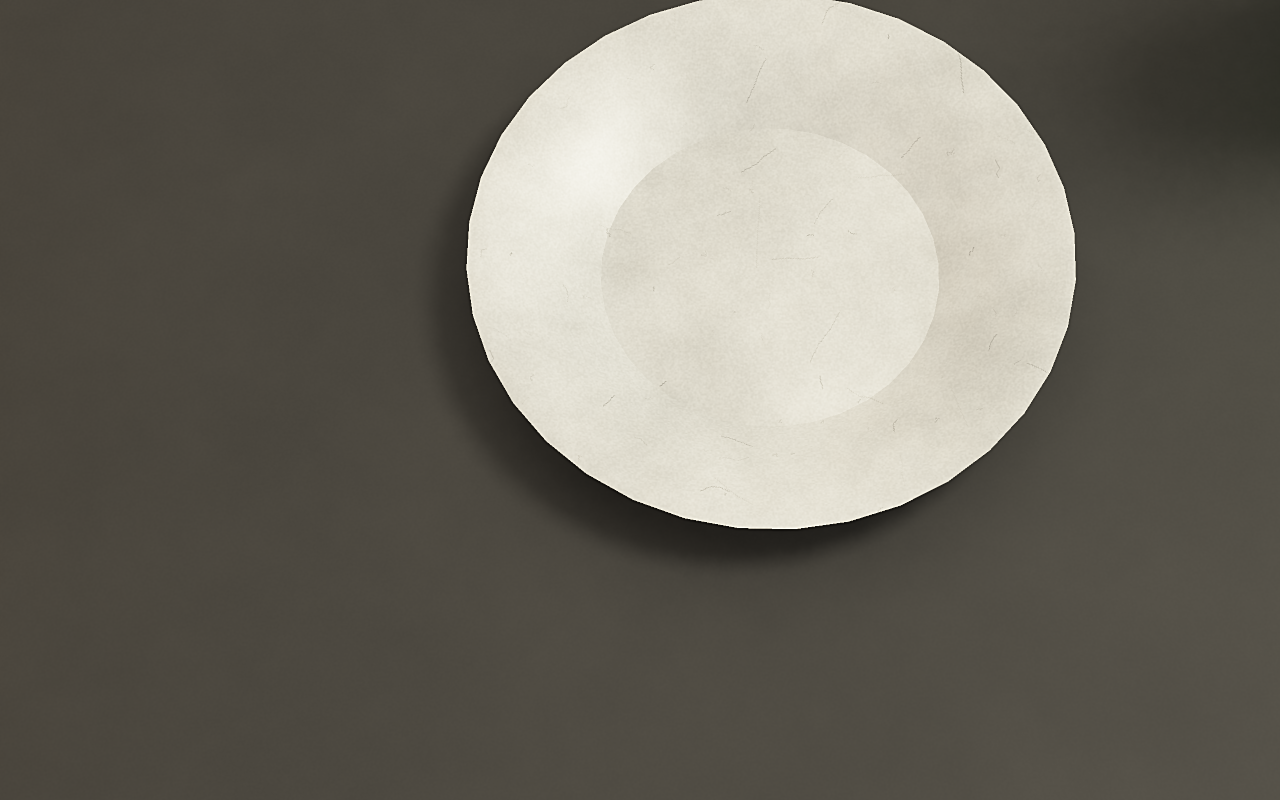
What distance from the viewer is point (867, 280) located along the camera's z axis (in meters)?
0.89

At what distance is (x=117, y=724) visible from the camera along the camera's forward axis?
84.5 cm

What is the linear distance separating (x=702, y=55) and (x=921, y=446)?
13.1cm

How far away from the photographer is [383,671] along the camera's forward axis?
33.46 inches

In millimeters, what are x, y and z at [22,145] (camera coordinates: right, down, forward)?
(-170, -70, 920)

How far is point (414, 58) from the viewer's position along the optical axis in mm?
930

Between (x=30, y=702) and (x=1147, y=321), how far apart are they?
0.31 m

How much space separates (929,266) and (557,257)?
0.326 feet

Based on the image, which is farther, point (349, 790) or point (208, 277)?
point (208, 277)

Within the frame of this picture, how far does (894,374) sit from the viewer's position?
880 millimetres

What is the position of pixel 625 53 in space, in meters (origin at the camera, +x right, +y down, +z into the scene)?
(-0.004, -0.094, 0.911)

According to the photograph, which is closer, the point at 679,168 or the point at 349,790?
the point at 349,790

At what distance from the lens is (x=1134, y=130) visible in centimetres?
91.6

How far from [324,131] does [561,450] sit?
0.414 feet

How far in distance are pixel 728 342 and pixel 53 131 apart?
198 mm

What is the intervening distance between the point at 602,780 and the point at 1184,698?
0.15m

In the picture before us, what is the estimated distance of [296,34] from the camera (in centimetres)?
93.4

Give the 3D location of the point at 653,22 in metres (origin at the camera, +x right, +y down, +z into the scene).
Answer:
(0.004, -0.103, 0.914)

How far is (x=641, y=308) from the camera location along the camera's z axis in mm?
890

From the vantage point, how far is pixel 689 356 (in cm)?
88.3
